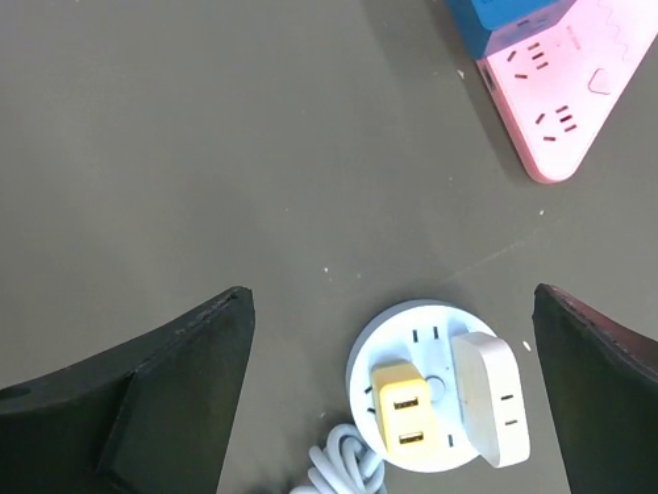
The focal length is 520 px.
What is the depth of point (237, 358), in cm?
13.6
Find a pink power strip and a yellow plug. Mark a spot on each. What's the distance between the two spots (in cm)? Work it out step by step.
Pink power strip: at (556, 83), depth ~ 31.1 cm
Yellow plug: at (400, 389), depth ~ 25.8 cm
Difference in the image plane ~ 19.4 cm
Depth difference = 31.1 - 25.8 = 5.3 cm
Distance = sqrt(difference in the image plane**2 + depth difference**2) = sqrt(19.4**2 + 5.3**2) = 20.1 cm
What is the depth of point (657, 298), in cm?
35.6
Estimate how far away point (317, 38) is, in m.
0.328
